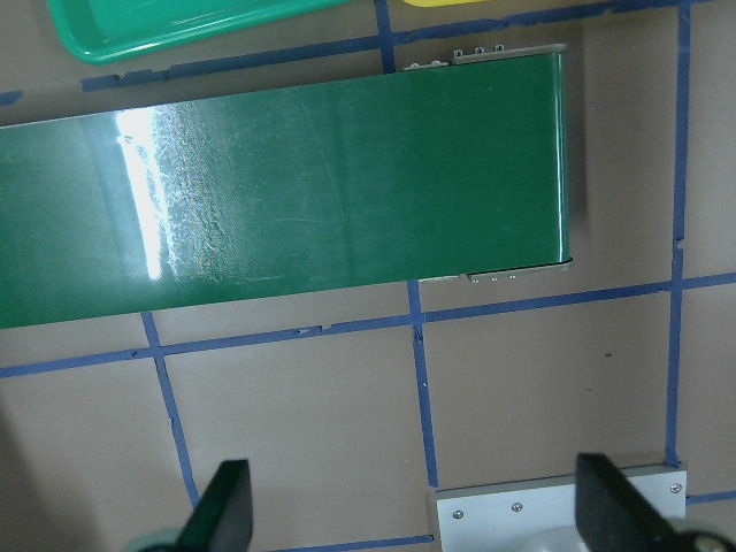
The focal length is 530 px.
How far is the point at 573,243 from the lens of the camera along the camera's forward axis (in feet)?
1.545

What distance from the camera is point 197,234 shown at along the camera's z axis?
0.396 m

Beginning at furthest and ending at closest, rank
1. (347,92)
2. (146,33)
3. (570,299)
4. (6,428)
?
(6,428) > (570,299) > (146,33) > (347,92)

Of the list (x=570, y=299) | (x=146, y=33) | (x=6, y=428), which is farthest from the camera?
(x=6, y=428)

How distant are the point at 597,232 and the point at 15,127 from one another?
0.464m

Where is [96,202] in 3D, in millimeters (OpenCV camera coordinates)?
(-201, -54, 391)

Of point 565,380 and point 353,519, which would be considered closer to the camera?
point 565,380

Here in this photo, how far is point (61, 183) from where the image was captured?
38.7cm

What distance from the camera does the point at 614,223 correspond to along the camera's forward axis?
0.466 metres

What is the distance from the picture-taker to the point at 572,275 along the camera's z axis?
1.573 ft

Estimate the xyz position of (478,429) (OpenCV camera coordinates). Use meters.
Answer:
(0.107, 0.151, 0.526)

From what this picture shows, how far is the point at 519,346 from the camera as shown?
0.500 m

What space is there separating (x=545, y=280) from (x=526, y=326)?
0.047 meters

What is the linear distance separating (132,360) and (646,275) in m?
0.480

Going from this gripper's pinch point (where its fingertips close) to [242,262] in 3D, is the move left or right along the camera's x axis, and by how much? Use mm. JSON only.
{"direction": "left", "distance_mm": 108}

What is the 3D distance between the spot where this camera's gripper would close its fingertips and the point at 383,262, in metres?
0.249

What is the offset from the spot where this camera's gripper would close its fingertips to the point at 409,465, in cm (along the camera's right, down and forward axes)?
(2.8, 13.3, 37.8)

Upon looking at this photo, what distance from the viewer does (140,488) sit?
1.798ft

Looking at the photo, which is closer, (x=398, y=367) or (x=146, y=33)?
(x=146, y=33)

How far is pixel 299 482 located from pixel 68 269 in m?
0.301

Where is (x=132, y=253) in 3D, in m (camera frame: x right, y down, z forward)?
(-0.178, -0.017, 0.400)

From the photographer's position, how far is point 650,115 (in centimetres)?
43.9

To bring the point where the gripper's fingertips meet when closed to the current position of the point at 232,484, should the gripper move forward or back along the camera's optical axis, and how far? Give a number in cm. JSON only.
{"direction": "back", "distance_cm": 3.0}

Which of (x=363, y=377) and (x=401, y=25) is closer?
(x=401, y=25)

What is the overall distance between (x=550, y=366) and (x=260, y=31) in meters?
0.388

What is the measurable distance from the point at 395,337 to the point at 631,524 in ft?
1.267

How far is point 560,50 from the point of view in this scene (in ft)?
1.189
